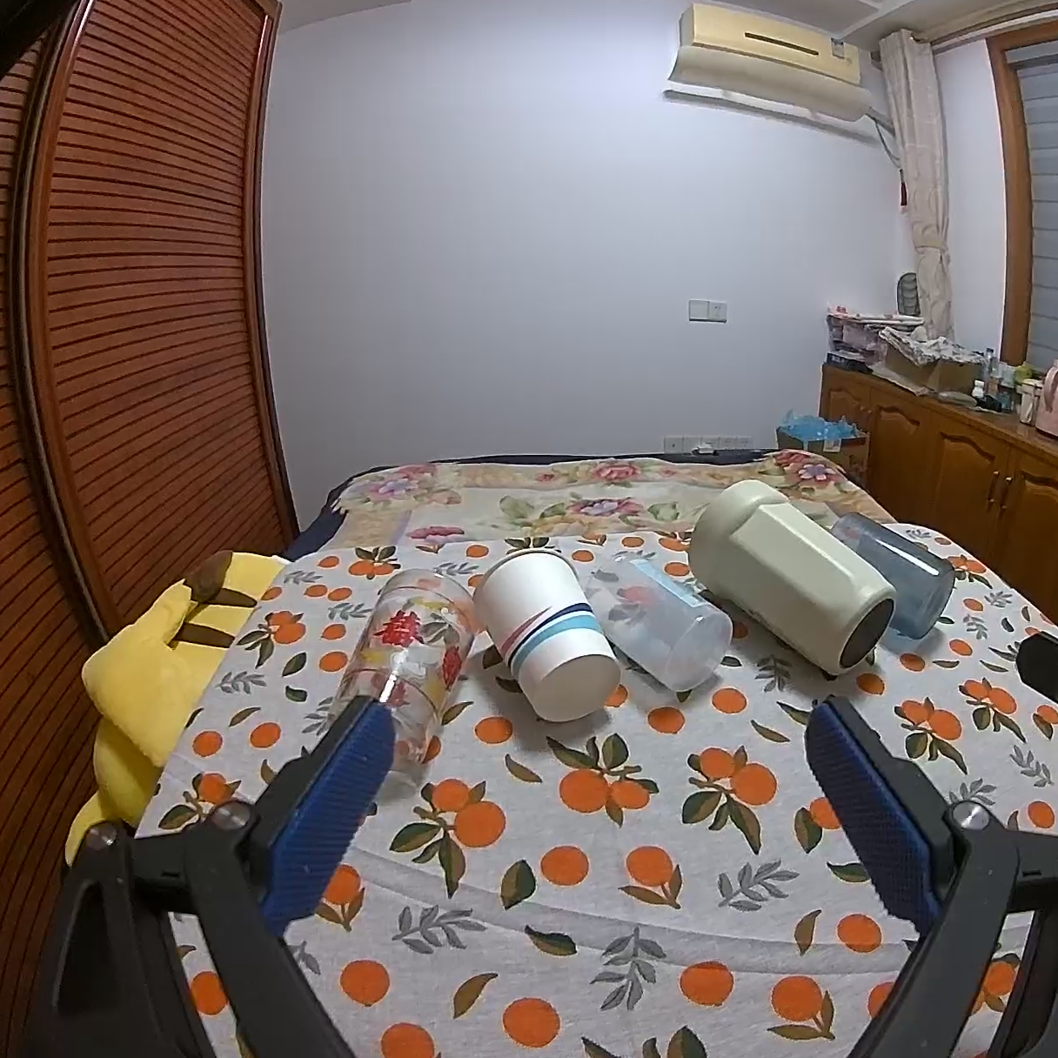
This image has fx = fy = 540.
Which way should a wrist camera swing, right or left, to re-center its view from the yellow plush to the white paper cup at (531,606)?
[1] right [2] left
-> 1
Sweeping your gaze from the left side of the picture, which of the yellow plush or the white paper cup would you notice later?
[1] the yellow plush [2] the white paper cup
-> 2
